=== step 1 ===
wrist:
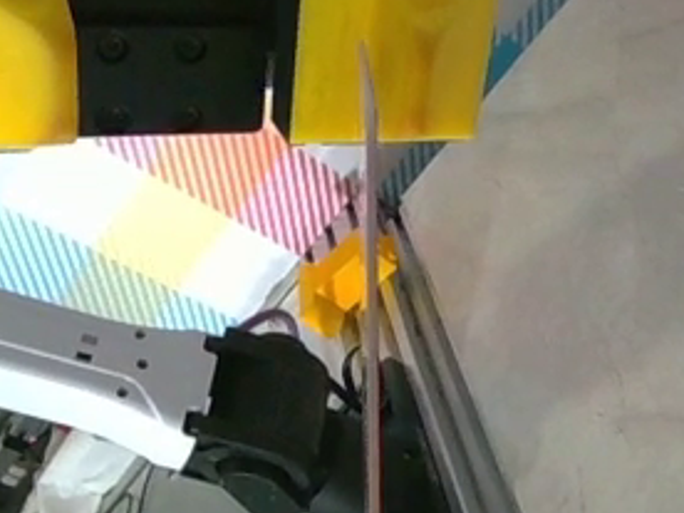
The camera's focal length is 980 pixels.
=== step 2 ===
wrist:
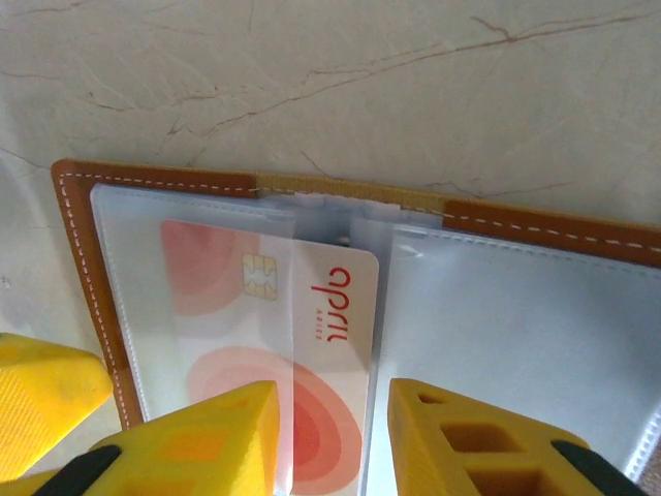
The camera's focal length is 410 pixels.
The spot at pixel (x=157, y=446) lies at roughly 6.4 cm from the camera.
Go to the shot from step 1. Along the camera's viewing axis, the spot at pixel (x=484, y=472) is 53.8 cm out.
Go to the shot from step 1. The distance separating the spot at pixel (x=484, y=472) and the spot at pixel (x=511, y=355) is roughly 7.2 cm.
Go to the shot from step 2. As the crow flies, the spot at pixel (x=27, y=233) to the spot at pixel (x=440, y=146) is 13.2 cm.
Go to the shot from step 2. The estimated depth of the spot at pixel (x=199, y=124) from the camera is 9.7 cm.
